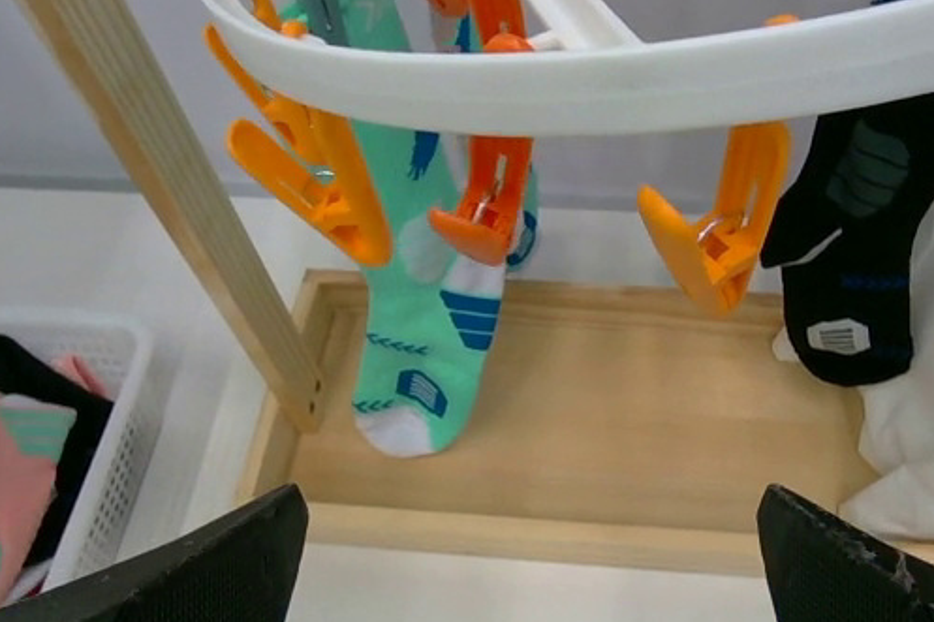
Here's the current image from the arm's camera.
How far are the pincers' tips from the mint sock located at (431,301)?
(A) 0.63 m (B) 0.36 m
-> (B) 0.36 m
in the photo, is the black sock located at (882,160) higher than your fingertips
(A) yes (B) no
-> (A) yes
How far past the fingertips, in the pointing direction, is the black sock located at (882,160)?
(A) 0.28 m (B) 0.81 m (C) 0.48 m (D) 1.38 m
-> (A) 0.28 m
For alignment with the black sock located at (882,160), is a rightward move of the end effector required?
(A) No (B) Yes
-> (B) Yes
